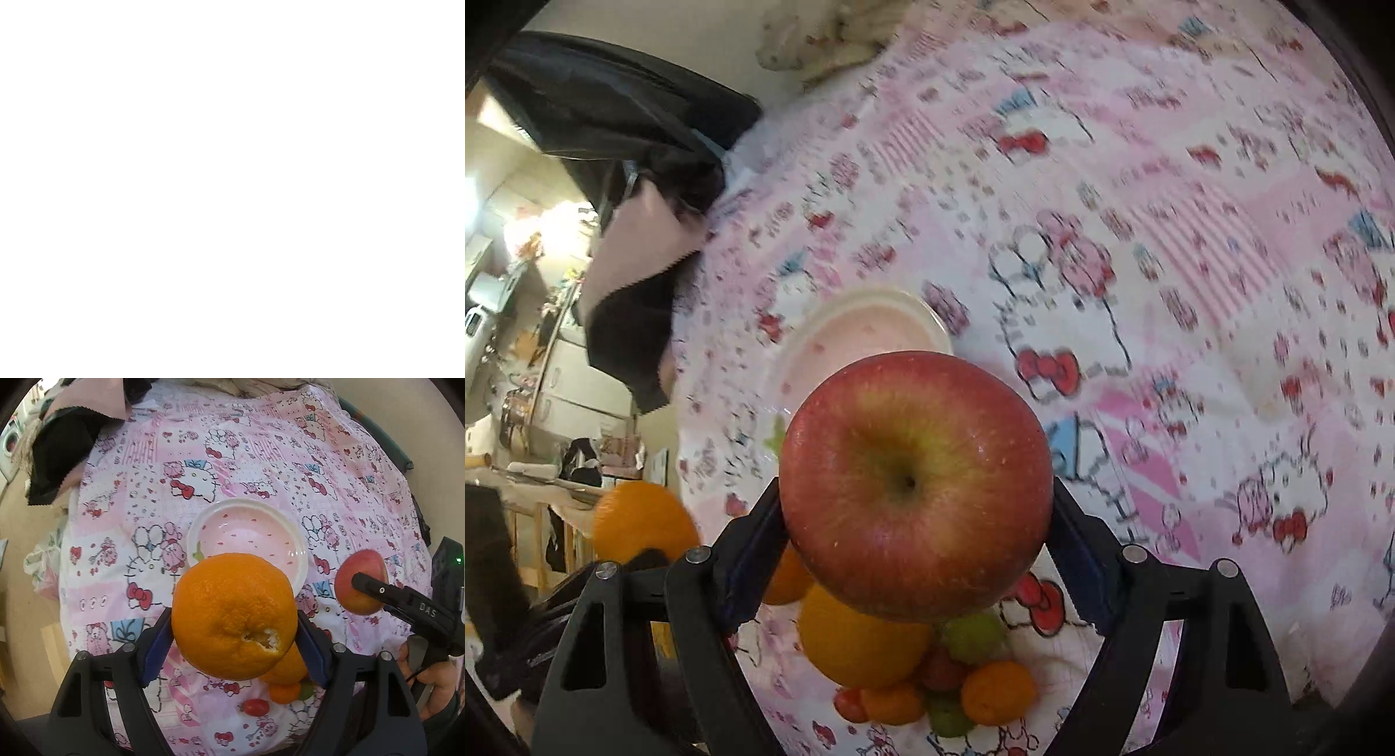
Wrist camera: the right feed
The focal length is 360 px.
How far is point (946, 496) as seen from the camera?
82 mm

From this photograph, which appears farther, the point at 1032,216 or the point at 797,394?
the point at 797,394

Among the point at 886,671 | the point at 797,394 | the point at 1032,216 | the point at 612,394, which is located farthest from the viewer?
the point at 612,394

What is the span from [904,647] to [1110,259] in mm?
272

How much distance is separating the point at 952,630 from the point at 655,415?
224.8cm

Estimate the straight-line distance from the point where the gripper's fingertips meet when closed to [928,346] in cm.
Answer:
14.7

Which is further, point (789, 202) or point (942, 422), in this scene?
point (789, 202)

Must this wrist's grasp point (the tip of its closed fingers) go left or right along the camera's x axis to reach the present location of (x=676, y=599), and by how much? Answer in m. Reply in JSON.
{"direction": "left", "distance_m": 0.053}

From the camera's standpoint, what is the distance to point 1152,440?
0.17m

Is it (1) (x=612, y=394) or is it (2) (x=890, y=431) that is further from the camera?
(1) (x=612, y=394)

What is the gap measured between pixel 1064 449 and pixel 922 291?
16.7cm

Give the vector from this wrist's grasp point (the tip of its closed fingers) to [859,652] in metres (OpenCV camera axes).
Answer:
(-0.031, 0.106, 0.023)

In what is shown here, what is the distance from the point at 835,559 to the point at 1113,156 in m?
0.32

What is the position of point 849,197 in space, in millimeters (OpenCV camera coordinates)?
(-82, -237, 399)

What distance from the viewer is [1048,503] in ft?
0.29

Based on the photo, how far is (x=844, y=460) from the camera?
87mm

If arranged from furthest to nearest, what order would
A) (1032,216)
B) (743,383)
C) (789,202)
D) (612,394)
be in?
(612,394), (789,202), (743,383), (1032,216)

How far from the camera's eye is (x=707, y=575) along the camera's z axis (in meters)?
0.07

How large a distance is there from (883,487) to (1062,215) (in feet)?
0.80

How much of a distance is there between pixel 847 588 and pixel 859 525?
0.061 feet

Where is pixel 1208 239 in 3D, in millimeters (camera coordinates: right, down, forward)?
(191, -96, 160)

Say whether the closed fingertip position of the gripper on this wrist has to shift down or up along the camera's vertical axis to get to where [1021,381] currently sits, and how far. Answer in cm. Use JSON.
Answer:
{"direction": "up", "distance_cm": 4.0}

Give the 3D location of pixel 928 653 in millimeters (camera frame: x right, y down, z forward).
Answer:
(8, 165, 177)

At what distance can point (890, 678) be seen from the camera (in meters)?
0.16

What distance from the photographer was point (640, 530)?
0.14 meters

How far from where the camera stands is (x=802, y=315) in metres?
0.36

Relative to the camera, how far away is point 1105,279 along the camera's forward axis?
206 millimetres
